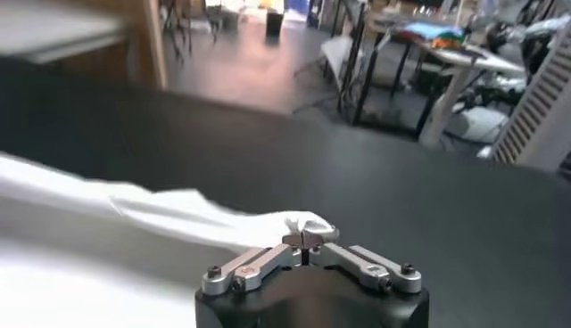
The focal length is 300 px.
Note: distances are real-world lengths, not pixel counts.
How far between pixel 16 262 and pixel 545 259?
0.52 metres

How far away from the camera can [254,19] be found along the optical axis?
5.69 metres

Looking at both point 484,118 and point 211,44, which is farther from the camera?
point 211,44

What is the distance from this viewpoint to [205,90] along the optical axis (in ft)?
8.71

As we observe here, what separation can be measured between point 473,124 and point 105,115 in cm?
256.9

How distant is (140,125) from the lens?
44.9 cm

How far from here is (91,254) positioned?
0.25 m

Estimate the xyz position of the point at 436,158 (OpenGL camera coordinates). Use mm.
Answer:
(250, 18, -488)

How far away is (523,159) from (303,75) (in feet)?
8.90

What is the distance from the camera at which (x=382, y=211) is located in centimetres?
36.3

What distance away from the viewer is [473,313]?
10.47 inches

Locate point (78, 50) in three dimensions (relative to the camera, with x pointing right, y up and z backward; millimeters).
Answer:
(-613, 349, -854)

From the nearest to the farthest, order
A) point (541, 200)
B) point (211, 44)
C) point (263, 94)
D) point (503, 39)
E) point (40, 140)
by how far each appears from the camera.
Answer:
point (40, 140), point (541, 200), point (503, 39), point (263, 94), point (211, 44)

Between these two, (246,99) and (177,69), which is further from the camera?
(177,69)

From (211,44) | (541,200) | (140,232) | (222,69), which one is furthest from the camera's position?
(211,44)

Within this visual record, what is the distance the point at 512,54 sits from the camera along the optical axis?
2.04 meters

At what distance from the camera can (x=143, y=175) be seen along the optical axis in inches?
14.09

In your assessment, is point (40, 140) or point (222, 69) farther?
point (222, 69)

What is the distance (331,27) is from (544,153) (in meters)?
5.68

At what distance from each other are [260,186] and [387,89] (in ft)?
10.76

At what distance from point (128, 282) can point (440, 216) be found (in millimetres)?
352

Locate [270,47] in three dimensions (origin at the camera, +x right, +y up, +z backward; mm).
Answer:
(-239, 1751, -4232)

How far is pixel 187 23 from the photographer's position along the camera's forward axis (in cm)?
434.7
